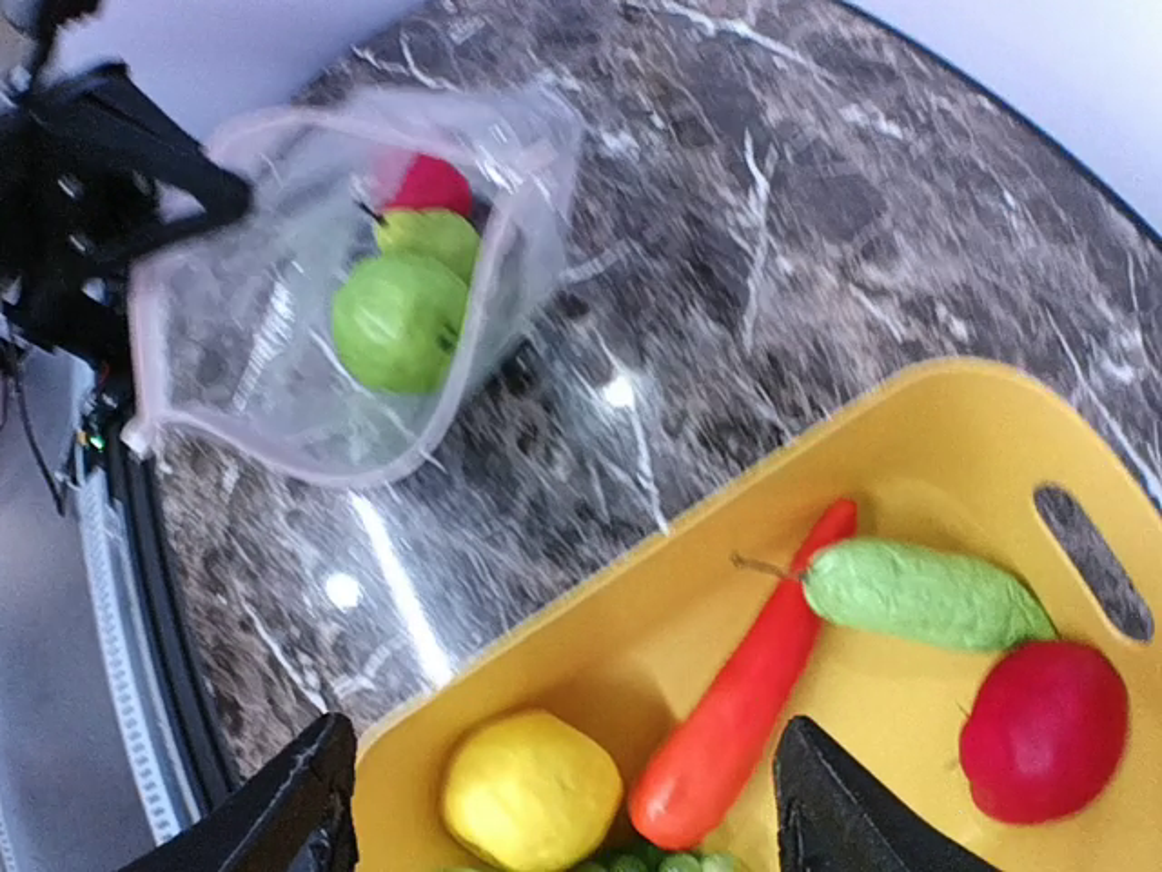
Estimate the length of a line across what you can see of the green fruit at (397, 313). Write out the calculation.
Physical size ~ 6.9 cm
Edge pixels: (381, 389), (411, 254)
Size in the image = sqrt((411 - 381)**2 + (389 - 254)**2) = 138 px
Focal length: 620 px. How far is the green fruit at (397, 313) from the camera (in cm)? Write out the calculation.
Distance from the camera = focal length * physical size / size in the image = 620 * 6.9 / 138 = 31.0 cm
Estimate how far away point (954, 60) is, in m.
0.362
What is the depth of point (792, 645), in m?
0.247
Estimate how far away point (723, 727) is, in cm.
23.4
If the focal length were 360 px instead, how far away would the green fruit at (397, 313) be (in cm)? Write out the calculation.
Distance from the camera = focal length * physical size / size in the image = 360 * 6.9 / 138 = 18.0 cm
